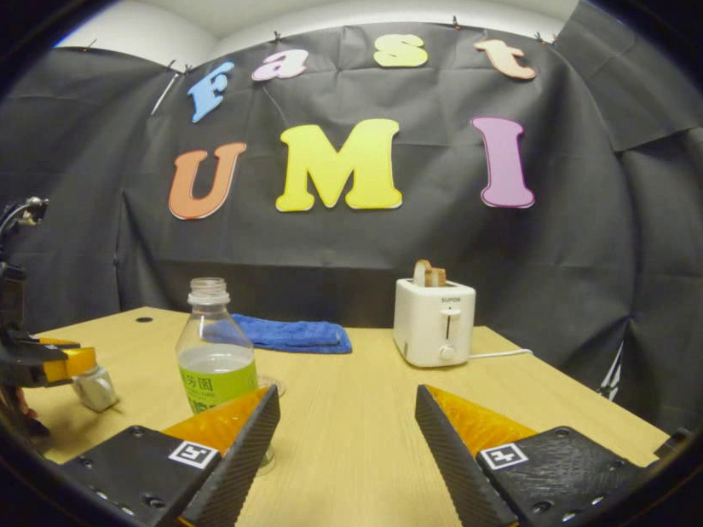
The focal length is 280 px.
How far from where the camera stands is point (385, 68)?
0.738 meters

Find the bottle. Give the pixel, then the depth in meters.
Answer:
(213, 364), 0.158 meters

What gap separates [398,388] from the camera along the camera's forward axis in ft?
1.265

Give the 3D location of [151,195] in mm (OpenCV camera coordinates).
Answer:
(-824, -324, 871)

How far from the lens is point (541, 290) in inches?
23.31

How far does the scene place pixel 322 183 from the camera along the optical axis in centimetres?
74.5

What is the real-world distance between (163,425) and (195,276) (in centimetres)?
68.4

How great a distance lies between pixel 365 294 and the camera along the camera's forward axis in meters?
0.714

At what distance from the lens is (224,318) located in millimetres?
182

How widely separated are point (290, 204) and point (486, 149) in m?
0.583

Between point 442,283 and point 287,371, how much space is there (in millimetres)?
354

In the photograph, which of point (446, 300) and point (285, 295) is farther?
point (285, 295)

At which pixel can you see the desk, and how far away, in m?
(351, 432), 0.269 m

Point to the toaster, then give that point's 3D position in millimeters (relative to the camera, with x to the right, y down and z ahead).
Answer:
(434,323), at (143, 118, 446)

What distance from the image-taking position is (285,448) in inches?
9.07

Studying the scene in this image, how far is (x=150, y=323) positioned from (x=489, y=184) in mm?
1073

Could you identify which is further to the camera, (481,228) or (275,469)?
(481,228)

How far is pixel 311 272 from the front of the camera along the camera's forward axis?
0.733 m

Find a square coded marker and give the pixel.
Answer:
(193,454)

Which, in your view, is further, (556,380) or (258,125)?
(258,125)

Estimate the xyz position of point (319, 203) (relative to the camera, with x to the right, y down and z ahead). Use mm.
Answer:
(-91, -190, 745)
